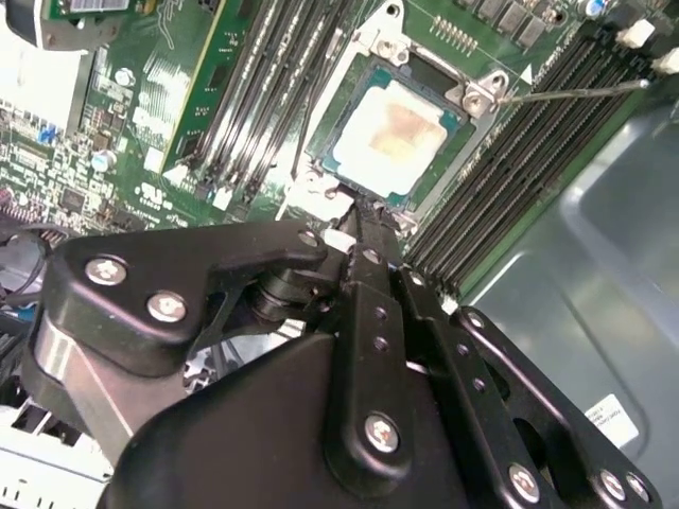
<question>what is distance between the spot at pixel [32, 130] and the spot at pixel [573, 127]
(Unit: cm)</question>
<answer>It's about 26.3 cm.</answer>
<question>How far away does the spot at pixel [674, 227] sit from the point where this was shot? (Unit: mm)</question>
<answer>Close to 154 mm.</answer>
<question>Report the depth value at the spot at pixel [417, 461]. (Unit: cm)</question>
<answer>6.8 cm or so.</answer>
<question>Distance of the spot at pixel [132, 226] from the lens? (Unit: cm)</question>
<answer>Maybe 23.4 cm.</answer>
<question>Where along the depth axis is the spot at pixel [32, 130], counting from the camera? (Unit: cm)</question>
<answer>Around 20.8 cm.</answer>
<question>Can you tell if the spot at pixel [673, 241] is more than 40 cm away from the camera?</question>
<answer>No</answer>
